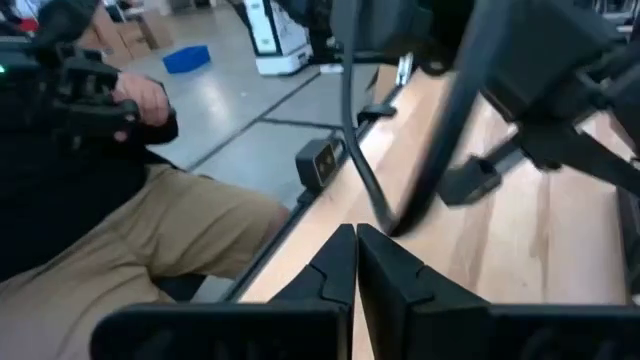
Prompt: Is the gap between the camera and the spot at (570, 112) smaller than 33 centimetres? Yes or no?
Response: Yes

Prompt: Depth of the spot at (323, 143) from the viewer? Round it. Don't use digits.
Response: Thirty-nine centimetres

Prompt: What's nearer the camera in this picture, the spot at (616, 225) or the spot at (191, 36)?
Response: The spot at (616, 225)

